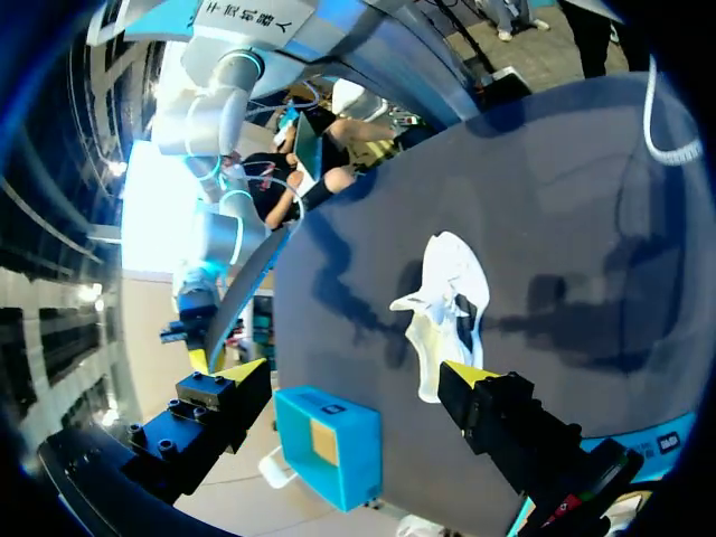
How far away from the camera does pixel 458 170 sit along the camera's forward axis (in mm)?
419

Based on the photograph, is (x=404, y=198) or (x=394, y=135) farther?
(x=394, y=135)

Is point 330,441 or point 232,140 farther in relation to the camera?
point 330,441

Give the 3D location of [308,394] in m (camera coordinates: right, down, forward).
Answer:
(-0.151, 0.385, 0.680)

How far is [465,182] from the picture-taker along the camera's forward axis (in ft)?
1.333

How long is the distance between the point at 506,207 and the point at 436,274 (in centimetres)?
18.1

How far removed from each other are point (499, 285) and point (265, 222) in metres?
1.401

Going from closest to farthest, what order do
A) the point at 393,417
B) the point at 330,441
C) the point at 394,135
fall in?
the point at 393,417, the point at 330,441, the point at 394,135

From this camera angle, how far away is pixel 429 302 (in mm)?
296

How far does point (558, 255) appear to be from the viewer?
0.269 metres

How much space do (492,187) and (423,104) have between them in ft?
1.646

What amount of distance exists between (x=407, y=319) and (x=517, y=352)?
24.4cm

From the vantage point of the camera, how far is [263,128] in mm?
2142

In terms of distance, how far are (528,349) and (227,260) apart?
0.570 meters

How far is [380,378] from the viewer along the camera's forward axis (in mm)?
535

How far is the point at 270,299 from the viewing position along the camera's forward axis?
1853 millimetres

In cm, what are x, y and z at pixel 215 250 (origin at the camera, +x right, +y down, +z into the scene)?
(-26.9, -4.6, 39.6)

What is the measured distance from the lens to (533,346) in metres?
0.289

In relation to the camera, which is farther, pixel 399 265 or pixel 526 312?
pixel 399 265

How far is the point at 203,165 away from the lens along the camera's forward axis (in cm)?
39.8

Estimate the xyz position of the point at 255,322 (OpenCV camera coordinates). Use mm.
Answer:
(-807, 393, 1771)

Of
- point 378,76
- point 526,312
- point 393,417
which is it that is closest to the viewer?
point 526,312

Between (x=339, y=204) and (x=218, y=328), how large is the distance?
57.7cm
